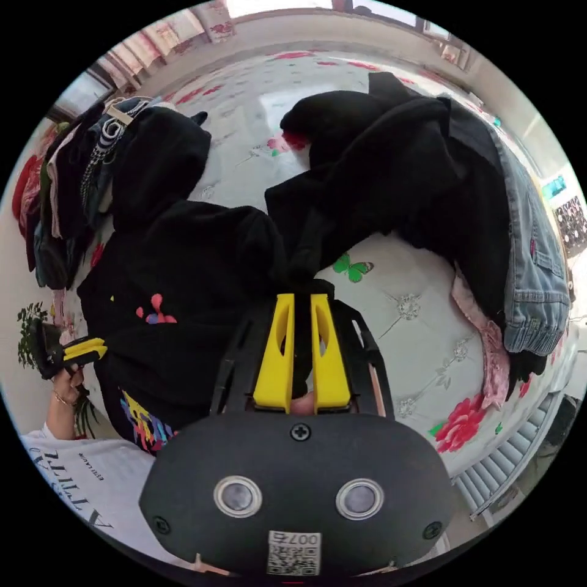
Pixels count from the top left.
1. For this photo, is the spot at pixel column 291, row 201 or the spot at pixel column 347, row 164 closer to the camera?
The spot at pixel column 347, row 164.
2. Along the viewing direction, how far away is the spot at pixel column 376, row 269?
214 millimetres.
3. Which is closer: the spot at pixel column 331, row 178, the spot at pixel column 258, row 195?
The spot at pixel column 331, row 178.
